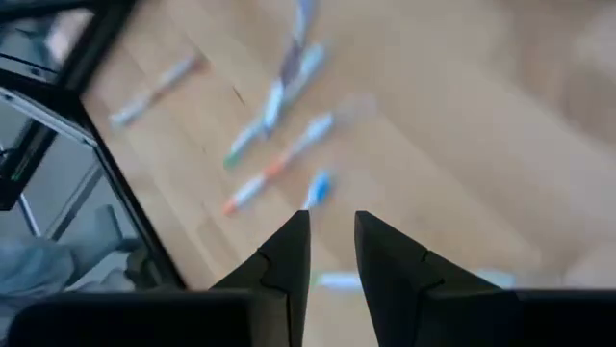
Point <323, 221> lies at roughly 0.34 m from the camera.
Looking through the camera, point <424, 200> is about 0.30 m away.
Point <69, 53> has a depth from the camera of 0.56 m.
